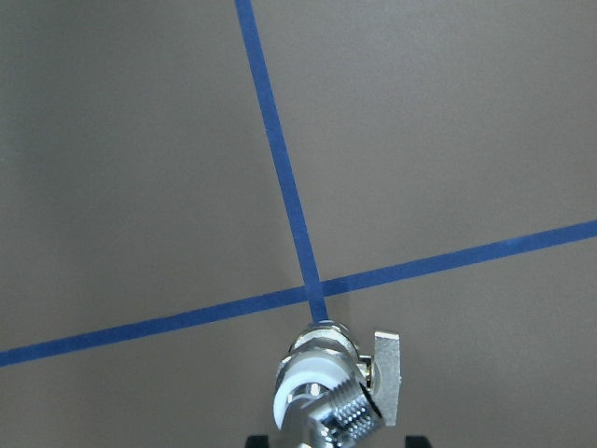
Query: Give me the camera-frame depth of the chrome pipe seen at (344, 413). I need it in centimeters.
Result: The camera is 16.5 centimeters from the chrome pipe seen at (344, 413).
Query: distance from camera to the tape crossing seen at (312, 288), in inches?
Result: I'd say 10.8 inches.
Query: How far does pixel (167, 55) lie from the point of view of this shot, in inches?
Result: Depth: 11.0 inches.
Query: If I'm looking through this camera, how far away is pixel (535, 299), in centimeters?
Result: It's 26.6 centimeters away.
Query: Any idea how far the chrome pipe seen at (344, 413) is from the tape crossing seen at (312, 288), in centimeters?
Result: The distance is about 11.4 centimeters.
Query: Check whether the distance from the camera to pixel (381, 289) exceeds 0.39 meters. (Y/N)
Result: N
